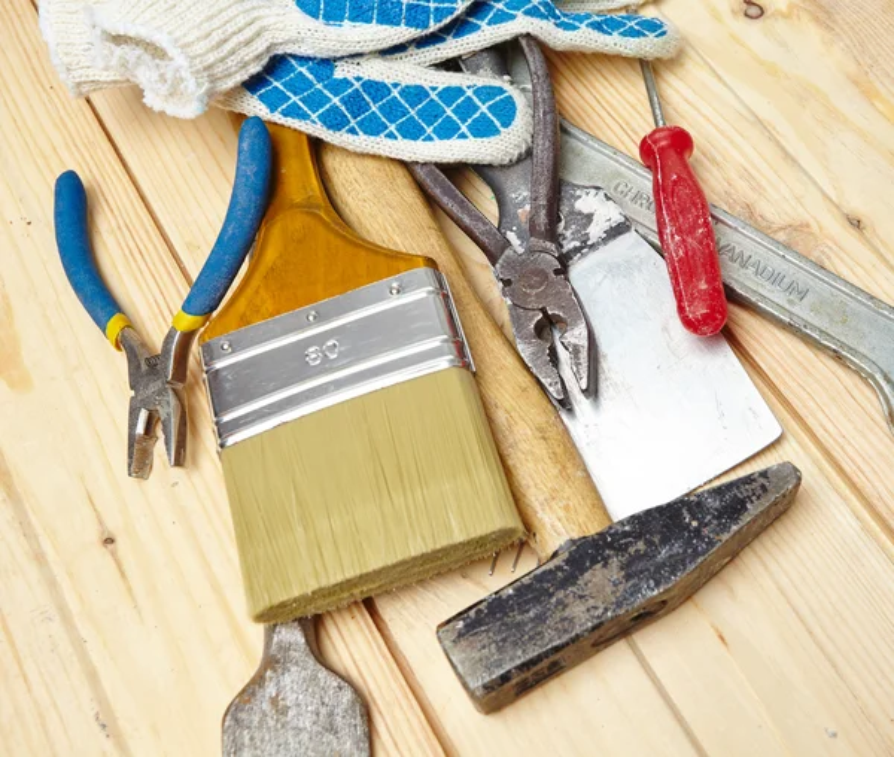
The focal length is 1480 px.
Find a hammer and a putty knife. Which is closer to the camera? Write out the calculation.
Hammer: pixel (605, 581), depth ~ 43.9 cm
Putty knife: pixel (638, 352), depth ~ 48.4 cm
Depths: 43.9 < 48.4
Closer to the camera: hammer
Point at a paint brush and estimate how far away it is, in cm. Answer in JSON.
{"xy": [344, 412], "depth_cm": 46.0}
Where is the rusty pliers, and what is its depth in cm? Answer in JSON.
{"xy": [532, 261], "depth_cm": 48.9}
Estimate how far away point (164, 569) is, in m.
0.486
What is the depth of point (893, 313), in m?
0.477
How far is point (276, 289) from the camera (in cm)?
48.6
